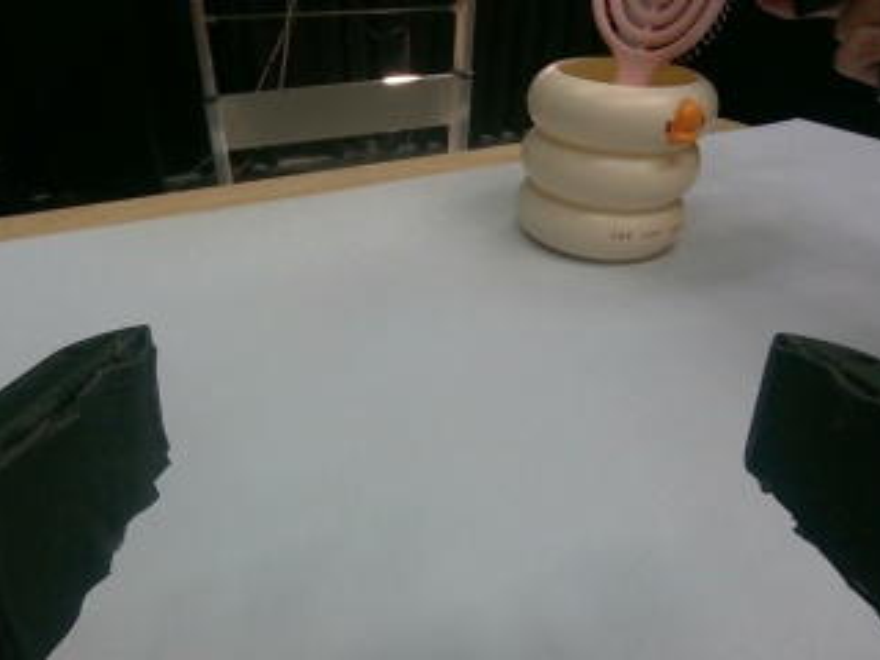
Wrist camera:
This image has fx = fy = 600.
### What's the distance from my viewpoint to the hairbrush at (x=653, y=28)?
about 30.7cm

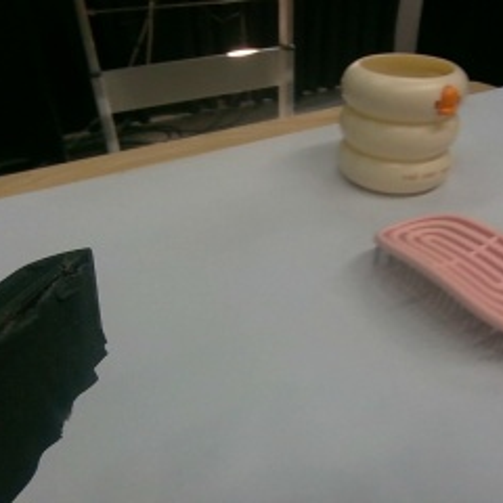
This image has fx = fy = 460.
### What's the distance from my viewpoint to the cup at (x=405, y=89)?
about 34.4cm

